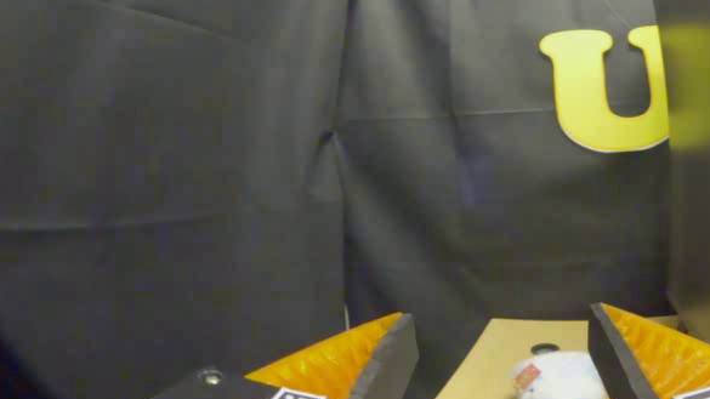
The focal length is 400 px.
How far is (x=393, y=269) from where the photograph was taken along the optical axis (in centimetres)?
101.7

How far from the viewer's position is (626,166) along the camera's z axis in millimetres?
698

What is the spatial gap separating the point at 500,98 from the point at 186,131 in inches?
27.62

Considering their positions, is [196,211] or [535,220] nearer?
[196,211]

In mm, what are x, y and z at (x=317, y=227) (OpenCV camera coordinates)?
(-95, 78, 958)

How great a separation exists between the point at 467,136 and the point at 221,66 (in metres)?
0.594

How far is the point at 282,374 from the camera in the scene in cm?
11.8

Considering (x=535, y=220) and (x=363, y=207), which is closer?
(x=535, y=220)

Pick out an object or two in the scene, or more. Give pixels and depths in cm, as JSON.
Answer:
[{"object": "cabinet", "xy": [697, 79], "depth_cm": 34.9}]

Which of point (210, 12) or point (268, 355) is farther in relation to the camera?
point (268, 355)

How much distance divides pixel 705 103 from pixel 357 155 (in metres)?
0.799

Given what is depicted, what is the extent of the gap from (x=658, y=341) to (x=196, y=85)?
2.628 ft

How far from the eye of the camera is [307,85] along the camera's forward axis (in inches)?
36.78

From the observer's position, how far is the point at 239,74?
0.783 m

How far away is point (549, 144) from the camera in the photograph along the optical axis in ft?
2.580

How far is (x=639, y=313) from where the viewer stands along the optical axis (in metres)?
0.736

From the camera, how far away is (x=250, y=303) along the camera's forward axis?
2.615 ft

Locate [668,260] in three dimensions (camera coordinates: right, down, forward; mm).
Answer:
(685, 203, 674)
